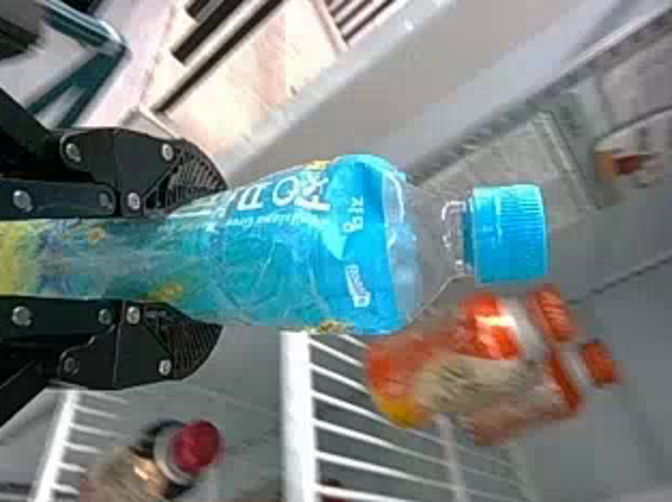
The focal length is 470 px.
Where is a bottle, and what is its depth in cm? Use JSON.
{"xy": [320, 252], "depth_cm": 13.2}
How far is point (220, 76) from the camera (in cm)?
150.8
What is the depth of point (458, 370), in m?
0.274
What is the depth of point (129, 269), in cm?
15.8
